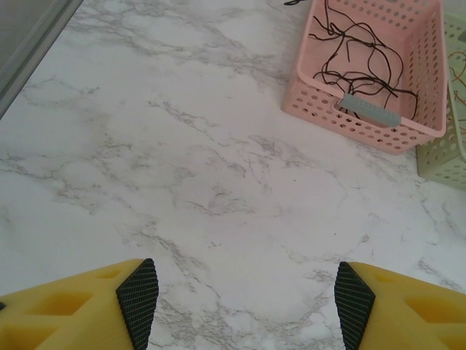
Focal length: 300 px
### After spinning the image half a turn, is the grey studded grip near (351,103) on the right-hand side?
no

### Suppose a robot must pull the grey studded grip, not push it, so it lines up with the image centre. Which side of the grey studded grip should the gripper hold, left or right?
left

